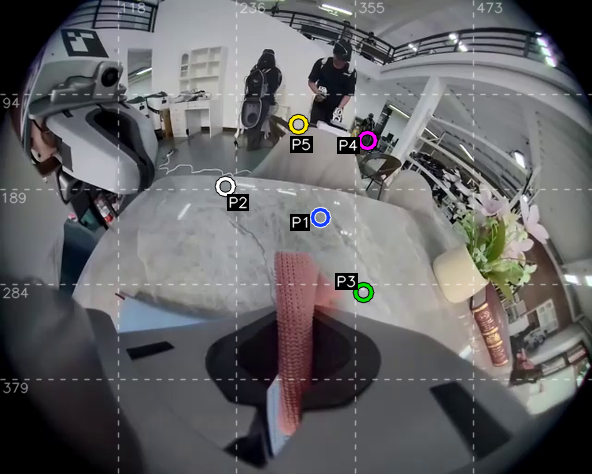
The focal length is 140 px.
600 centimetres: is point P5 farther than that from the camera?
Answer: No.
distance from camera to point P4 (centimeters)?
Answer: 384 centimetres.
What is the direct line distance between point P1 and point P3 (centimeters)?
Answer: 12 centimetres.
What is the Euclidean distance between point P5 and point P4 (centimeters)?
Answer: 273 centimetres.
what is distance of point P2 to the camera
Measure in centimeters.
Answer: 22 centimetres.
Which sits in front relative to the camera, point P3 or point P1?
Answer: Point P3.
